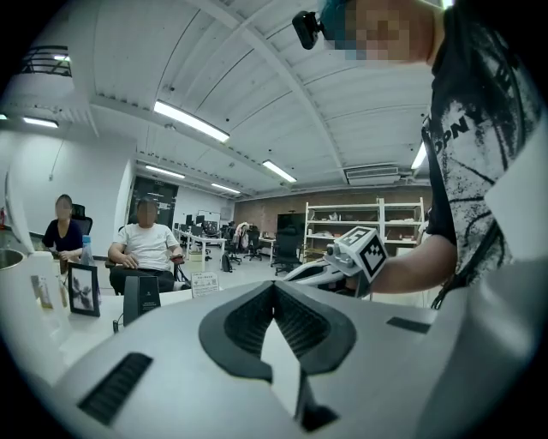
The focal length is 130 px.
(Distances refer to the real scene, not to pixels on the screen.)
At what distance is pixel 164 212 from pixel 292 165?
4.795 m

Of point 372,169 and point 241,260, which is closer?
point 372,169

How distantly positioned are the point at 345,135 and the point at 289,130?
104.4 centimetres

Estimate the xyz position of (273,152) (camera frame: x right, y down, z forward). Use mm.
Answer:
(11, -1574, 2826)

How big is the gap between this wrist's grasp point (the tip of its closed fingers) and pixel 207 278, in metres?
0.507

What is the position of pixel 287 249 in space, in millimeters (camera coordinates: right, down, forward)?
(378, 819, 3379)

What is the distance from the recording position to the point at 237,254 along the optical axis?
4.686 m

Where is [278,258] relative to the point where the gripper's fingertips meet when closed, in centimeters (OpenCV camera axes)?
(13.4, 94.3, 308.3)

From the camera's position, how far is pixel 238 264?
11.735ft

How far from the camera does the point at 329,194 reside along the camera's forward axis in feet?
13.154

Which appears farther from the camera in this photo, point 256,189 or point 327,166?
point 256,189

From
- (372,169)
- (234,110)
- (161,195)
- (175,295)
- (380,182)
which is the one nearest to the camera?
(175,295)

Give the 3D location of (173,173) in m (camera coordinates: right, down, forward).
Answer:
(-2.875, -1.320, 3.075)

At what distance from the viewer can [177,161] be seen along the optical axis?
3.193 metres

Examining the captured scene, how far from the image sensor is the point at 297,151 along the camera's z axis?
271.2 centimetres

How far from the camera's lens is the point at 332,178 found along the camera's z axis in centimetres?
376.0

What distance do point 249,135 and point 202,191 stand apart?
339.3 centimetres

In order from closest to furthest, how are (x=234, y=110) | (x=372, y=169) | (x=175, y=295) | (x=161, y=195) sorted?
(x=175, y=295)
(x=234, y=110)
(x=372, y=169)
(x=161, y=195)

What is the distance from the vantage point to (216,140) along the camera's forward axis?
2390mm

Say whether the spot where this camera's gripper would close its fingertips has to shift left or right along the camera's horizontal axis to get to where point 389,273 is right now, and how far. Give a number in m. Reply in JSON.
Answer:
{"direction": "right", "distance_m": 0.216}

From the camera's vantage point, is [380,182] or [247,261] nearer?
[380,182]

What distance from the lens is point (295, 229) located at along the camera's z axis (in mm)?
3485

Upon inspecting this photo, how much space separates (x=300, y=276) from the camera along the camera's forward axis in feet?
0.765

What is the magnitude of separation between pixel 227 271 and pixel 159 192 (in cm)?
402.5

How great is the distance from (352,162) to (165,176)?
19.441 feet

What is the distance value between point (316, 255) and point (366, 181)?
8.191ft

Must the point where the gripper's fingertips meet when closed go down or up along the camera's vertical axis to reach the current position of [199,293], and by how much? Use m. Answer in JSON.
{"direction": "down", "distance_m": 0.247}
